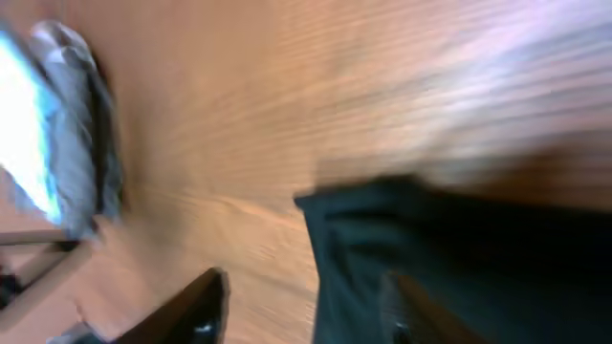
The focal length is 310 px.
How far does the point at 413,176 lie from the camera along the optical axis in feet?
0.668

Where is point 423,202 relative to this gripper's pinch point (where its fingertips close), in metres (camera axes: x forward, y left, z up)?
(0.102, -0.076, 0.015)

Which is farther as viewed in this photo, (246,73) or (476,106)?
(246,73)

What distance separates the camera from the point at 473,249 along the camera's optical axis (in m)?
0.176

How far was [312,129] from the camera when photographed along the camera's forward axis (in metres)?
0.243

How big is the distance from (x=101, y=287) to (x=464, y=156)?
759 mm

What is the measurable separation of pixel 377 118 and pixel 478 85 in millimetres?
62

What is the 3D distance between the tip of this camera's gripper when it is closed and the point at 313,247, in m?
0.163

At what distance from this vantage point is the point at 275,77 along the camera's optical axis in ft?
0.834

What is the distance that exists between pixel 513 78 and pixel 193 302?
7.09 inches

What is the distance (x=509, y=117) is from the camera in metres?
0.165

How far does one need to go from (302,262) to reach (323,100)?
145mm

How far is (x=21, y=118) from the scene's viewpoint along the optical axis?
40.6cm

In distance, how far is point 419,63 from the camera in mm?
186

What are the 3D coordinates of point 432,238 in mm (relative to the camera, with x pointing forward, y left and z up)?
(185, -78, -41)

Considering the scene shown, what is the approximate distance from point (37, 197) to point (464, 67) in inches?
24.24

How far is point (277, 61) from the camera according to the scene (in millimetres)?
249

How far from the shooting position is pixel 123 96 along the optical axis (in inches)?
16.42

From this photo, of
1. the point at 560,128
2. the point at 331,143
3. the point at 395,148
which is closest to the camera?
the point at 560,128

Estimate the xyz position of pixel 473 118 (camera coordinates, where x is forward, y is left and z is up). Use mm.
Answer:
(175, -97, 30)

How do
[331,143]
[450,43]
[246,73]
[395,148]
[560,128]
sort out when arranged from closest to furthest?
[560,128] → [450,43] → [395,148] → [331,143] → [246,73]

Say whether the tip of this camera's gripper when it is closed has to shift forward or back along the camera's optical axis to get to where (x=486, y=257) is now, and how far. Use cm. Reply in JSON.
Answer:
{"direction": "forward", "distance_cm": 7.6}

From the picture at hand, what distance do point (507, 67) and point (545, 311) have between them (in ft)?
0.410

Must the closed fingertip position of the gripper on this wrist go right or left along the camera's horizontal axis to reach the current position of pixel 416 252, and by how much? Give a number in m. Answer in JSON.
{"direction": "right", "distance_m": 0.068}

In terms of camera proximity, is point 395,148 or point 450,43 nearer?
point 450,43

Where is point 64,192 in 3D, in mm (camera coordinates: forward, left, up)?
(447, 347, -32)

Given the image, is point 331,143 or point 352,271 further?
point 331,143
